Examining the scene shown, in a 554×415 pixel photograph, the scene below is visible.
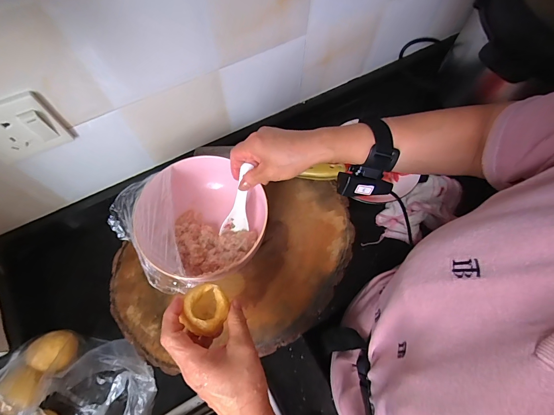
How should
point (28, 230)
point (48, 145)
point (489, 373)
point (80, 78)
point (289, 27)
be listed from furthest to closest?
point (28, 230) → point (289, 27) → point (48, 145) → point (80, 78) → point (489, 373)

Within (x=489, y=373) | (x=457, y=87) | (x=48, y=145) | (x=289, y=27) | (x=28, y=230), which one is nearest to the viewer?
(x=489, y=373)

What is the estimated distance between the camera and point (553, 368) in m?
0.161

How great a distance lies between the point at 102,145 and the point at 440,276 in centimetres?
47.0

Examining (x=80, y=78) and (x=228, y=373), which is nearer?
(x=228, y=373)

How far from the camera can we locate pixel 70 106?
38.4 cm

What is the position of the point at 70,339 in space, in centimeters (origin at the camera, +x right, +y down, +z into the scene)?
(-30.6, 19.5, 46.0)

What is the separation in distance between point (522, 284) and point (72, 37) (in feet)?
1.461

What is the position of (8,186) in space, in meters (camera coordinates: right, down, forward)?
(-0.380, -0.029, 0.439)

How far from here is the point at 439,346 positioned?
0.220 metres

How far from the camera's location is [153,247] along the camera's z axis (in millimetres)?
409

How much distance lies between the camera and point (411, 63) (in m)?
0.660

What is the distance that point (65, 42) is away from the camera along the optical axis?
32.1cm

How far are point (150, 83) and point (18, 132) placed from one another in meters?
0.164

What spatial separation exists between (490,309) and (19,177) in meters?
0.557

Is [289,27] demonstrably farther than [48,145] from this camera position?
Yes

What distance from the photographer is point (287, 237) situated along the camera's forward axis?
0.492 meters

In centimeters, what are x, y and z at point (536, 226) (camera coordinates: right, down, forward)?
(16.3, 1.2, 19.5)

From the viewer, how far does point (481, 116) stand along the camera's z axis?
34.7cm

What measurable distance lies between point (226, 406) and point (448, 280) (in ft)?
0.721

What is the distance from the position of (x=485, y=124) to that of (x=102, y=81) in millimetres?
447

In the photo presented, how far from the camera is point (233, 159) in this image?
410 millimetres

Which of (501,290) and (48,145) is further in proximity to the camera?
(48,145)
